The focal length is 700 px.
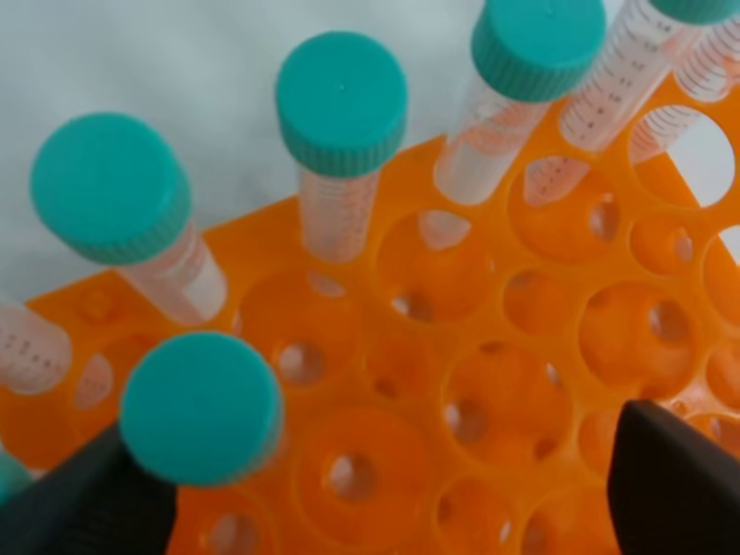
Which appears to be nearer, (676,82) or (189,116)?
(676,82)

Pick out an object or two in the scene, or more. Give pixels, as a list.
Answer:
- rack [497, 383]

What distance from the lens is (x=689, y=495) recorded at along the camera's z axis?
9.7 centimetres

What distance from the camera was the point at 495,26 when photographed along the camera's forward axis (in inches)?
4.13

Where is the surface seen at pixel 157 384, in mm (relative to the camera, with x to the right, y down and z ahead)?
(-28, 13, 90)

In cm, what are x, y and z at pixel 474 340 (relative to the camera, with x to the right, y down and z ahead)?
(2.3, 1.4, 16.1)

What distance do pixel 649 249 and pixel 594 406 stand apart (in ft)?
0.140

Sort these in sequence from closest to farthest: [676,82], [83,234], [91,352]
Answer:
[83,234], [91,352], [676,82]

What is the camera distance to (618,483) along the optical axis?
122 mm

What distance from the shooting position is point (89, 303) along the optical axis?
155 mm

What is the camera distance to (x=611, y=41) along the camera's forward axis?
14.2 cm

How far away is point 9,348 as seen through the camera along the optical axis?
132 mm

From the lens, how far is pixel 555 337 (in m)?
0.163

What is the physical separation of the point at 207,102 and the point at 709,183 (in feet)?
0.526

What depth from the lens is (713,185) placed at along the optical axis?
22.5 cm

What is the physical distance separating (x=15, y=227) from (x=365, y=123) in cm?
15.1

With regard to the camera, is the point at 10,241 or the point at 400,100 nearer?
the point at 400,100
